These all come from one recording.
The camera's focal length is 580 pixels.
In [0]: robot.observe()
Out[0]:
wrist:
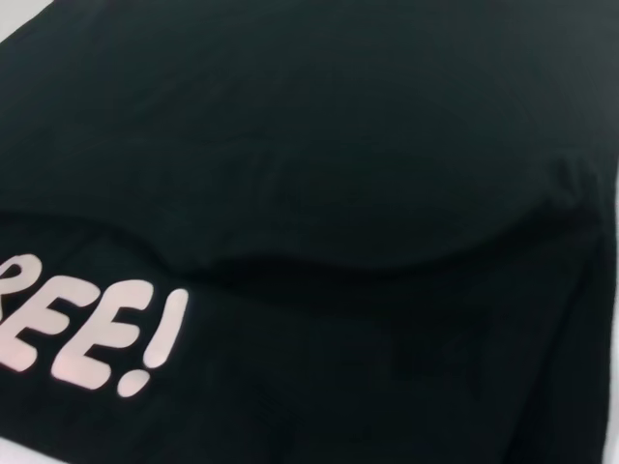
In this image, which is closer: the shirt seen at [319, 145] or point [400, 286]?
point [400, 286]
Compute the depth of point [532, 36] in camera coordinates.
about 39.0 centimeters
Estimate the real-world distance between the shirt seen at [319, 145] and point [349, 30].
about 14.2 centimeters
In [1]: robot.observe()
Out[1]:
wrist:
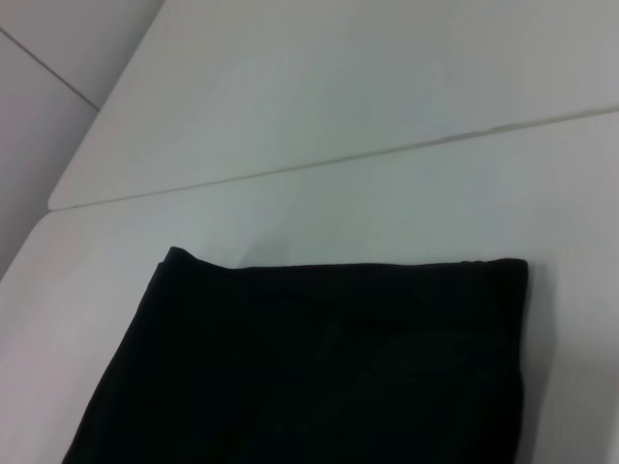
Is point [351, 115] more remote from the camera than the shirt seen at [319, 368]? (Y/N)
Y
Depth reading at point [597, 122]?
about 30.7 centimeters
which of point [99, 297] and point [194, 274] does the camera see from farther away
point [99, 297]
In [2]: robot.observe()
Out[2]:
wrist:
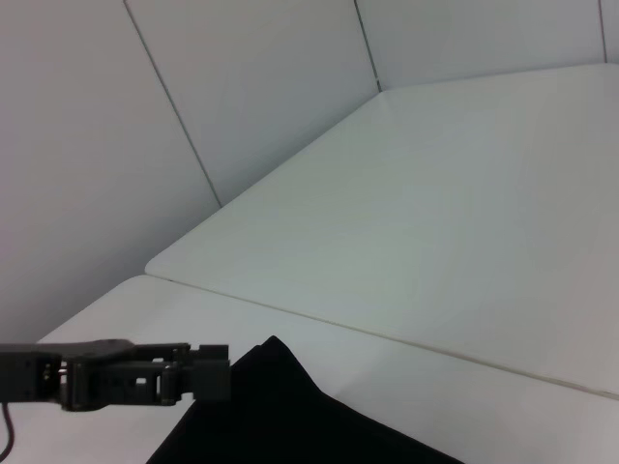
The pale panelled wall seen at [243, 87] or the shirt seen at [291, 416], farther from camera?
the pale panelled wall
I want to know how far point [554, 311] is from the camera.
about 43.7 centimeters
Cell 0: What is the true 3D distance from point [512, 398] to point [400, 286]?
about 6.6 centimeters
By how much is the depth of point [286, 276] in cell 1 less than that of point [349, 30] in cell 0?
6.5 centimeters
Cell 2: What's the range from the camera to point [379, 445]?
about 37.6 centimeters
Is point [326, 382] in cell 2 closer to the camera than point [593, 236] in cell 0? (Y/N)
N
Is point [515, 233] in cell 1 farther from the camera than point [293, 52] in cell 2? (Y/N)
N
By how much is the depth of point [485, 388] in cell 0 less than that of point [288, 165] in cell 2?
71.5 centimeters
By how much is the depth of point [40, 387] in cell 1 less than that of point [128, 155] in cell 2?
30.5 centimeters
